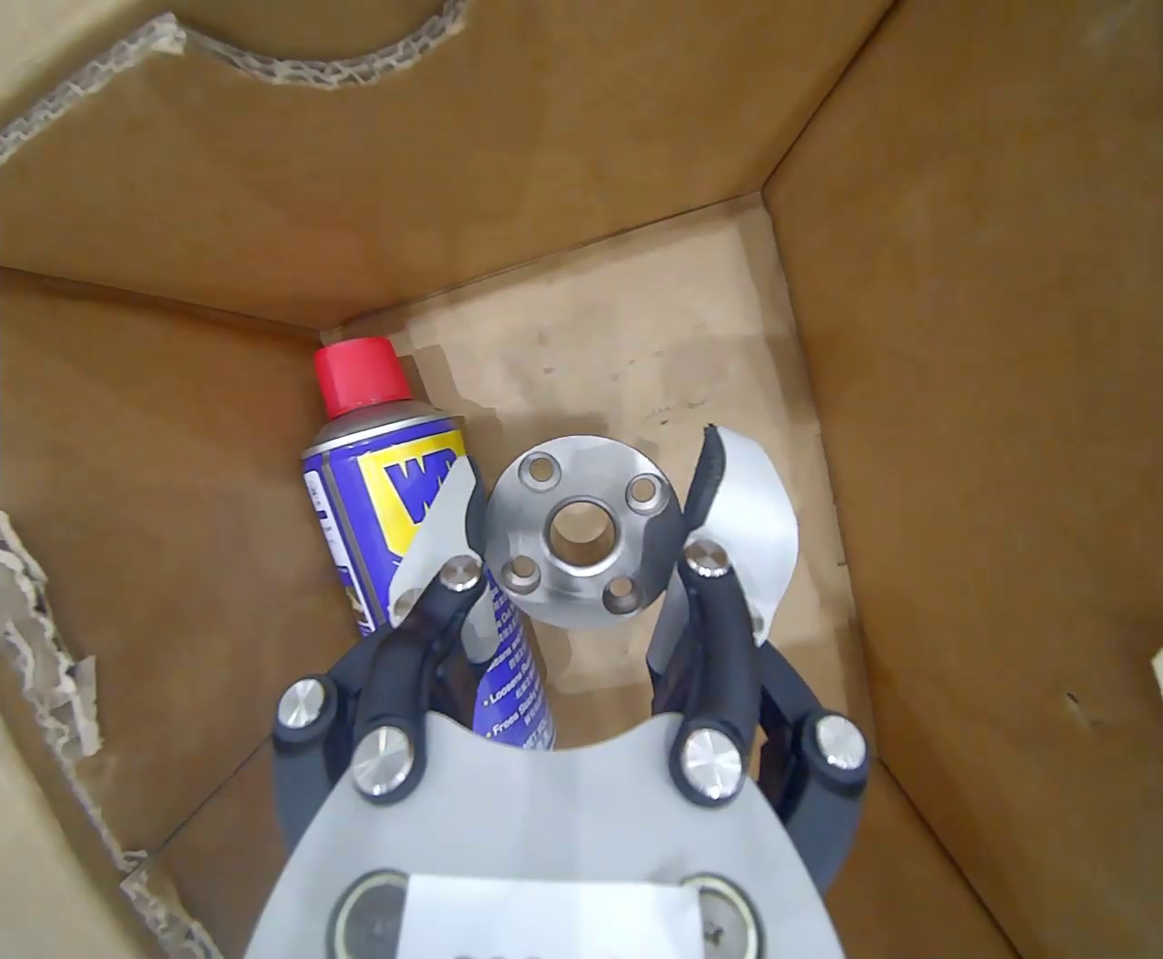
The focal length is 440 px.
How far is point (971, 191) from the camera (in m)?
0.084
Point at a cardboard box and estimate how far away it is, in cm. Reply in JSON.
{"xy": [236, 184], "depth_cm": 9.4}
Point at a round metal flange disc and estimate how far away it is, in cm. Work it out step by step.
Location: (600, 584)
Edge pixels: (581, 627), (589, 436)
Size in the image = √((589 − 581)² + (627 − 436)²) = 191 px
Actual size ≈ 5.2 cm
Depth = focal length × actual size / size in the image = 440 × 5.2 / 191 = 12.0 cm
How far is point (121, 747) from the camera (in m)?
0.092
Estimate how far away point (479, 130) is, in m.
0.100
